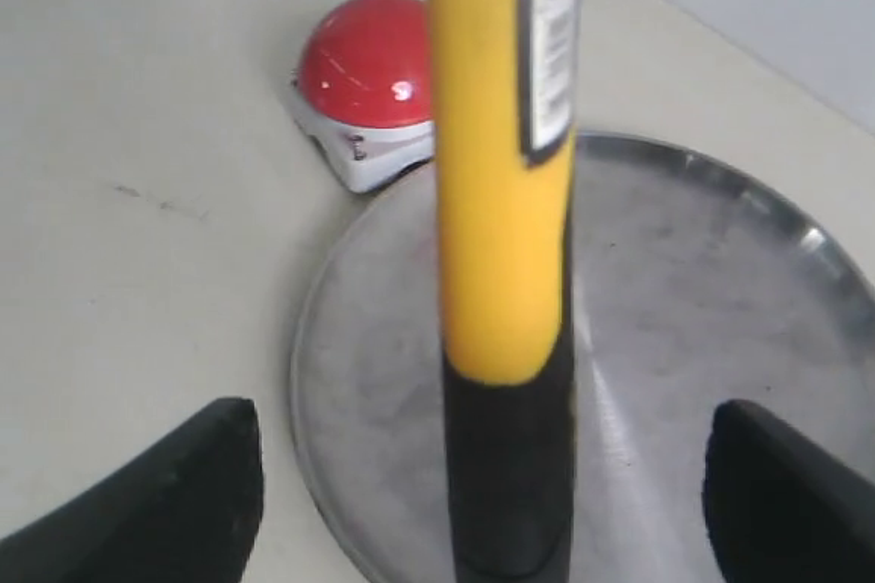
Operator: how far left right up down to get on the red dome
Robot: left by 0.053 m, up by 0.027 m
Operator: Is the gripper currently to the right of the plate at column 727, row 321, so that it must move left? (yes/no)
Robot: no
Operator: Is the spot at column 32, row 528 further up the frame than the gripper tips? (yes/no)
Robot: no
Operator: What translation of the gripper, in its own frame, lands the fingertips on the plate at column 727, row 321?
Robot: right by 0.123 m, down by 0.091 m, forward by 0.227 m
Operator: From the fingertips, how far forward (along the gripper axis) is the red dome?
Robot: about 0.290 m
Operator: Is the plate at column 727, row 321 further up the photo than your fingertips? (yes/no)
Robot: yes
